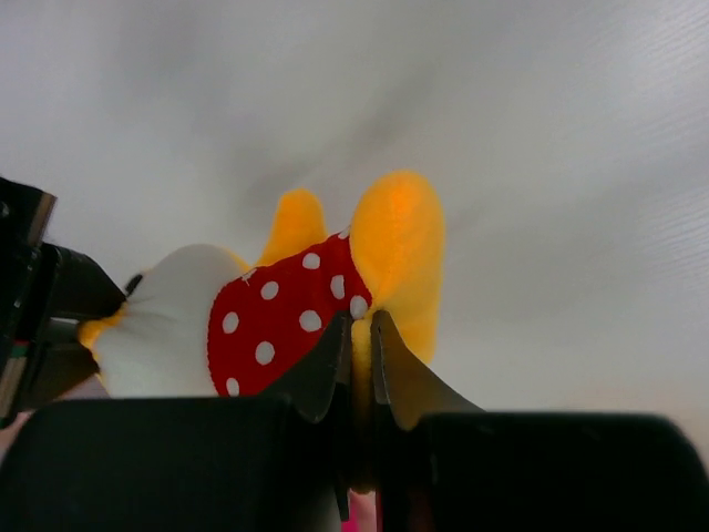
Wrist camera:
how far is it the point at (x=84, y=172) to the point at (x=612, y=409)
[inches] 21.6
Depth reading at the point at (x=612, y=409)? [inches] 1.3
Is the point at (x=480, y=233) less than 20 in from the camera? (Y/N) Y.
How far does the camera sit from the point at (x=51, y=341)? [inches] 5.7
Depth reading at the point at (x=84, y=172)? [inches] 18.3
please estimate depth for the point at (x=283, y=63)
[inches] 11.8
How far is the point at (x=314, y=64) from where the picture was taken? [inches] 11.4
